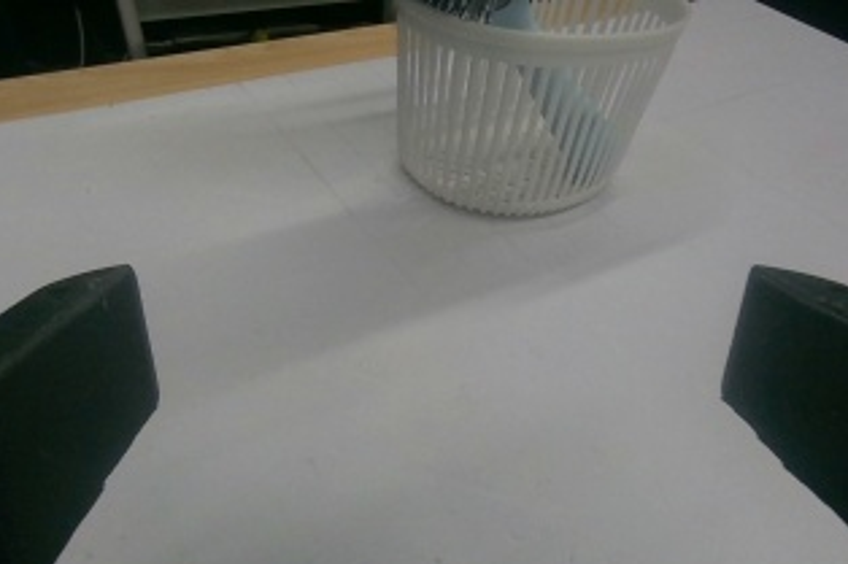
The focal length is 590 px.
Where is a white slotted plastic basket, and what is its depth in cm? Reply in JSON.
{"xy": [522, 98], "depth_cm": 25.0}
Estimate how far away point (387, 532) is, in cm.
18.3
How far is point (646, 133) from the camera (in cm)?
38.4
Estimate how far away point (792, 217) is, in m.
0.332
